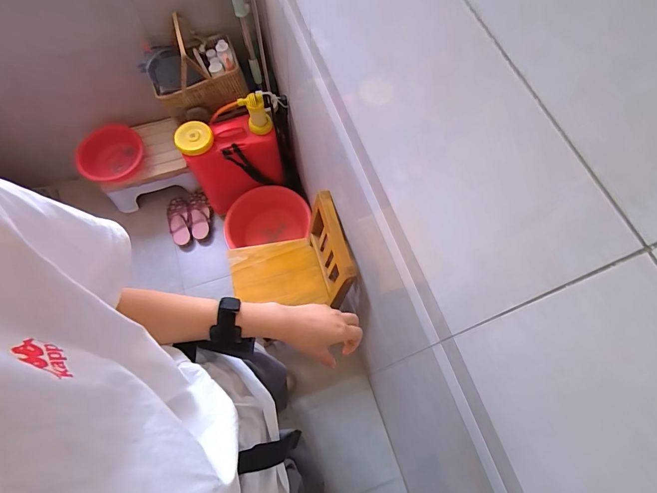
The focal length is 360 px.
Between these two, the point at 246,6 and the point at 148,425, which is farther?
the point at 246,6

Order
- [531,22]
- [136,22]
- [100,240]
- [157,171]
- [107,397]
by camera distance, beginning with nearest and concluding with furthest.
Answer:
[107,397]
[100,240]
[136,22]
[157,171]
[531,22]

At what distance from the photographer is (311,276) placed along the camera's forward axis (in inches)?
47.31

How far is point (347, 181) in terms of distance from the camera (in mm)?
1286

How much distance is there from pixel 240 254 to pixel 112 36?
0.861 metres

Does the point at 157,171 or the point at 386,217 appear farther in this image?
the point at 157,171

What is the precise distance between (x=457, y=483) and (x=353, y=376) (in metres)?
0.454

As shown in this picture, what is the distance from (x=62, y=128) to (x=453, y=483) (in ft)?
6.441

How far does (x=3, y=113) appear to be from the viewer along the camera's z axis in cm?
137.4

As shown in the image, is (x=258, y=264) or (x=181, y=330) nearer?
(x=181, y=330)

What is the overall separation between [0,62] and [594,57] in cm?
259.5

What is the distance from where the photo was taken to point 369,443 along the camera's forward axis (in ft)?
4.146

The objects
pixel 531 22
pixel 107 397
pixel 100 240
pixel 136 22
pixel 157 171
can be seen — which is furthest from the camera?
pixel 531 22

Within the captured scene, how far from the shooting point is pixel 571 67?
1.917 m

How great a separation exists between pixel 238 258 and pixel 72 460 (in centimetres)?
102.6

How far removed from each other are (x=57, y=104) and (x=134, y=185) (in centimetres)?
39.7

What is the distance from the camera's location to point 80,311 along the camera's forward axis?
0.266 meters

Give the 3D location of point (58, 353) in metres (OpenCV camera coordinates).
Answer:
(-0.177, 0.070, 0.235)

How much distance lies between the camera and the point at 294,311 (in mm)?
470

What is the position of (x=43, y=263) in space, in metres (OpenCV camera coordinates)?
(-0.184, 0.011, 0.231)

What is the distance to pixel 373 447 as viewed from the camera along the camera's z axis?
125.7 centimetres

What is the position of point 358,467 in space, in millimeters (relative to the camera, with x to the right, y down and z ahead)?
(102, 761, 1237)

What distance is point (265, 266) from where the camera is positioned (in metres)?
1.207
